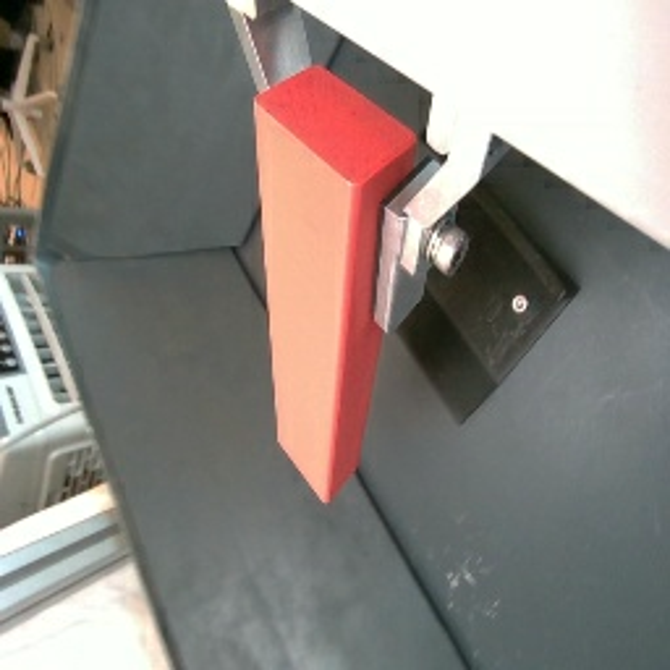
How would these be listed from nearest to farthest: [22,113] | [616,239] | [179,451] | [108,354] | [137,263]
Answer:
[616,239] → [179,451] → [108,354] → [137,263] → [22,113]

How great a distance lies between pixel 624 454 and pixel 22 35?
11.106 ft

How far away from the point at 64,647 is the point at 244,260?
34.8 centimetres

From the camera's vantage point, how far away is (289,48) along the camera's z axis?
0.125m

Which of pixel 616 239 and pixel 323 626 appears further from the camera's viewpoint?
pixel 323 626

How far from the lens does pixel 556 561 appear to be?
1.006ft

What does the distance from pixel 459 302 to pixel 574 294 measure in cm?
8.3

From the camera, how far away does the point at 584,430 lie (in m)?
0.290

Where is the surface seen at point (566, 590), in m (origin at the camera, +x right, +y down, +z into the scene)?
(0.179, 0.144, 0.303)

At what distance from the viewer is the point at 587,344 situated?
286 millimetres

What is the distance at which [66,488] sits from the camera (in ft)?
3.032

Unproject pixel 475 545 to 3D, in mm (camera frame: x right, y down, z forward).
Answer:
(125, 134, 343)

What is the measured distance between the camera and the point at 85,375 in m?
0.440

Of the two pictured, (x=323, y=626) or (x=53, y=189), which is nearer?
(x=323, y=626)

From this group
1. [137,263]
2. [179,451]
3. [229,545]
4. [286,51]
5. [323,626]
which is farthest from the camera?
[137,263]

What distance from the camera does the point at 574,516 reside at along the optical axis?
0.298m

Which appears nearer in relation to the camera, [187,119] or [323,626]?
[323,626]

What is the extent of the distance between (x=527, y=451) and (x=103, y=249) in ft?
1.596

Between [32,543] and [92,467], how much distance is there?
0.623 meters

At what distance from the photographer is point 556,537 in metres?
0.306

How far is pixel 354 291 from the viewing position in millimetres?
120

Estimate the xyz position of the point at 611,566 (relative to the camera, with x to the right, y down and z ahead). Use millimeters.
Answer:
(200, 123, 286)

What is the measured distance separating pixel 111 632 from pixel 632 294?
0.519m
